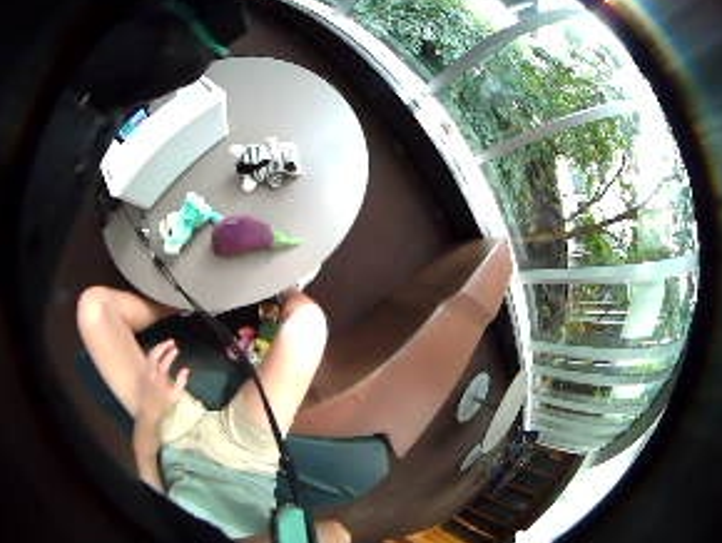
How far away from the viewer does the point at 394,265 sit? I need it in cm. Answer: 115.4 centimetres
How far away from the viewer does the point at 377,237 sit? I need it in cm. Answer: 111.2 centimetres
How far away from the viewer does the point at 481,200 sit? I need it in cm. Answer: 109.9 centimetres
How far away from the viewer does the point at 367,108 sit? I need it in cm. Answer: 107.8 centimetres
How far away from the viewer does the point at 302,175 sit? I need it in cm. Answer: 46.7 centimetres
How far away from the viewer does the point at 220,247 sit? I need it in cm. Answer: 34.8 centimetres
